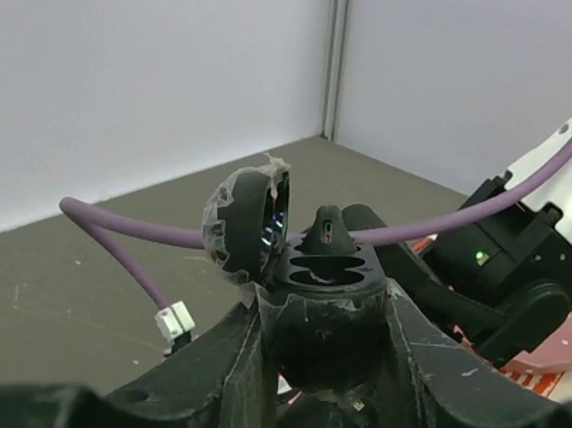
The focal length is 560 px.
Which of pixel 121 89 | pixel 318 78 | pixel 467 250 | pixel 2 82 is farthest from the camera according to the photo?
pixel 318 78

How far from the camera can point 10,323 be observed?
55.5cm

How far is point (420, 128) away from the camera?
0.972 meters

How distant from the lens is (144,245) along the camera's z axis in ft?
2.270

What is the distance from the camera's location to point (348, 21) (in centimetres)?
102.3

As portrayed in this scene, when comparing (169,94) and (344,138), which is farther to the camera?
(344,138)

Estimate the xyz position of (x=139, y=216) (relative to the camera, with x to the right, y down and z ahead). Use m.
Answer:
(-0.195, 0.003, 0.760)

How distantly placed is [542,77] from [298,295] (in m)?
0.817

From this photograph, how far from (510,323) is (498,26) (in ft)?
2.234

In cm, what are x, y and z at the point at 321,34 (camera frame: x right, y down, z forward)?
(6.7, -33.2, 102.5)

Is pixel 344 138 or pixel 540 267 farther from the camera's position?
pixel 344 138

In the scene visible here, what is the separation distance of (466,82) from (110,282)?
0.626 m

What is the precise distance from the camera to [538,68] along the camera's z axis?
0.798m

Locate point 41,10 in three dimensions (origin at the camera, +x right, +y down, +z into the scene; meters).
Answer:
(-0.287, -0.240, 0.672)

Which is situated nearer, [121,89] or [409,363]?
[409,363]

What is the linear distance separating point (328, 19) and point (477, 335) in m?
0.849

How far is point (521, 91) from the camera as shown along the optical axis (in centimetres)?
82.5

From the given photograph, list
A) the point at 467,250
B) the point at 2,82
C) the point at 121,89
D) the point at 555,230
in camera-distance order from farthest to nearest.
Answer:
the point at 121,89, the point at 2,82, the point at 467,250, the point at 555,230

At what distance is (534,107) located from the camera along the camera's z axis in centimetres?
81.8

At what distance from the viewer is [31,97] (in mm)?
700

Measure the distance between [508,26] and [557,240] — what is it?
2.128 feet

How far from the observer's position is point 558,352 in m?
0.540

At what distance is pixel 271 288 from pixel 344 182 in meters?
0.801
